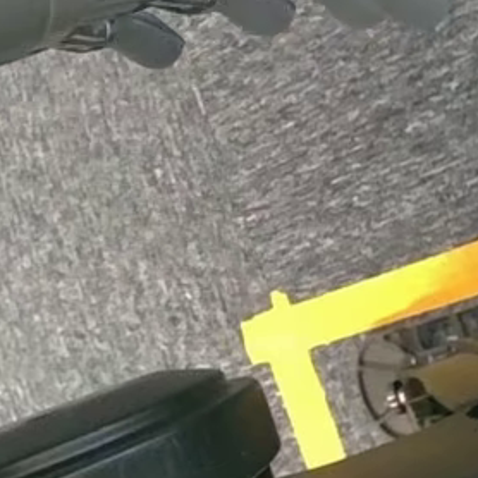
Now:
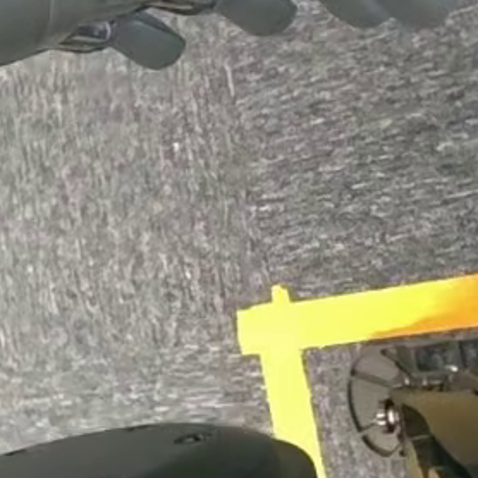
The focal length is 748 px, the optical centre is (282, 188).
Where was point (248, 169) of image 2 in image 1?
[230, 182]
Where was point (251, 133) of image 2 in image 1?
[228, 147]
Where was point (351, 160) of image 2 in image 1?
[326, 157]
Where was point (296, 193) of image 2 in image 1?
[279, 198]
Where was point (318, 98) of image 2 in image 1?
[286, 103]
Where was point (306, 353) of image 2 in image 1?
[314, 352]
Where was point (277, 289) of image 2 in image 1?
[276, 294]
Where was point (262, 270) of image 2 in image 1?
[258, 279]
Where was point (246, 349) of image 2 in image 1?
[255, 359]
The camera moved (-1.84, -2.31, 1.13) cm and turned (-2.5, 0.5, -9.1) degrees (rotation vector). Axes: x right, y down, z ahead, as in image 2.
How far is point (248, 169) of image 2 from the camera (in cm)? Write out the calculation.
Same point in image 1: (230, 182)
Lens distortion: small
Without the rotation = (230, 182) rotated by (2.5, -0.5, 9.1) degrees = (228, 141)
Shift in y = 141 - 169 = -28 px
Pixels from centre = 141 - 188 = -47 px
Depth = (focal length * move down - pixels from centre * move ahead) / shift = (748 * (-2.31) - (-47) * 1.13) / (-28) = (-1727.88 - (-53.11)) / (-28) = -1674.77 / (-28) = 59.8 cm
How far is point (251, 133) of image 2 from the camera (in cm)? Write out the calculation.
Same point in image 1: (228, 147)
Lens distortion: small
Without the rotation = (228, 147) rotated by (2.5, -0.5, 9.1) degrees = (231, 106)
Shift in y = 106 - 133 = -27 px
Pixels from centre = 106 - 188 = -82 px
Depth = (focal length * move down - pixels from centre * move ahead) / shift = (748 * (-2.31) - (-82) * 1.13) / (-27) = (-1727.88 - (-92.66)) / (-27) = -1635.22 / (-27) = 60.6 cm
